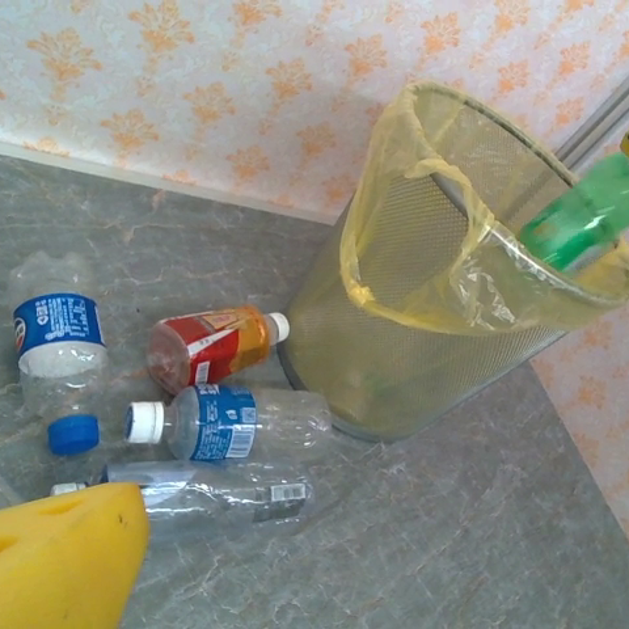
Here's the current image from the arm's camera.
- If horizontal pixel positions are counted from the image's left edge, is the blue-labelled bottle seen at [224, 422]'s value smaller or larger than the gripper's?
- smaller
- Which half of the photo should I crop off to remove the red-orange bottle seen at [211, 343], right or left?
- left
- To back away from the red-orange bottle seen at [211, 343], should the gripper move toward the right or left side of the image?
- right
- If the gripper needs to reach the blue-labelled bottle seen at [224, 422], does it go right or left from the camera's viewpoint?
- left
